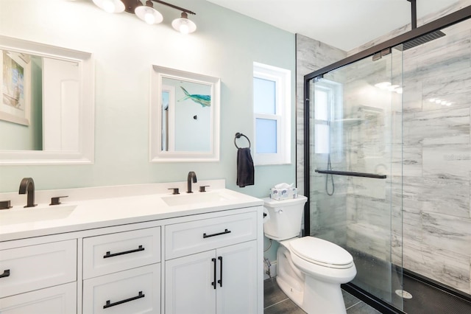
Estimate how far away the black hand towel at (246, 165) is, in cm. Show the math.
Opposite edges: (246, 147), (245, 186)
True span ~ 33.9 cm
Apparent span = sqrt((246 - 245)**2 + (186 - 147)**2) = 39 px
Focal length ~ 210 px
Distance from the camera = focal length * true span / apparent span = 210 * 33.9 / 39 = 182.5 cm
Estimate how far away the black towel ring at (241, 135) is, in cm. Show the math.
Opposite edges: (233, 141), (250, 141)
True span ~ 15.0 cm
Apparent span = 250 - 233 = 17 px
Distance from the camera = focal length * true span / apparent span = 210 * 15.0 / 17 = 185.3 cm
